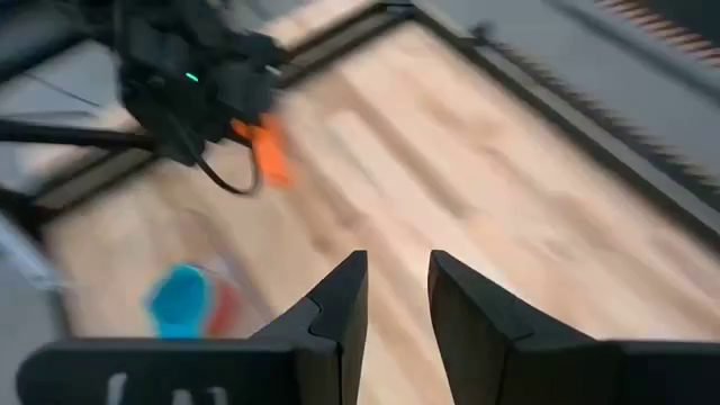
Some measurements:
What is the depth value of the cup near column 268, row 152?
57.2 centimetres.
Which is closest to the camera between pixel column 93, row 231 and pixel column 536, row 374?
Pixel column 536, row 374.
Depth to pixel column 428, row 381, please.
42.1 centimetres.
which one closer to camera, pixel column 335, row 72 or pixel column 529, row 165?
Pixel column 529, row 165.
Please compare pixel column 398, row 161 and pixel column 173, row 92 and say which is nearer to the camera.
Pixel column 173, row 92.
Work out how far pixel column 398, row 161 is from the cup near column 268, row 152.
20.4 centimetres.
